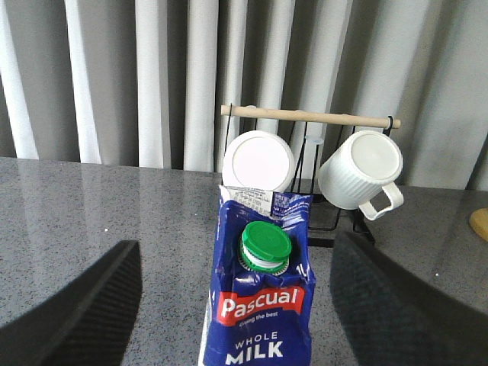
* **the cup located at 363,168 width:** 0.098 m
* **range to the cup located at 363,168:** 0.454 m
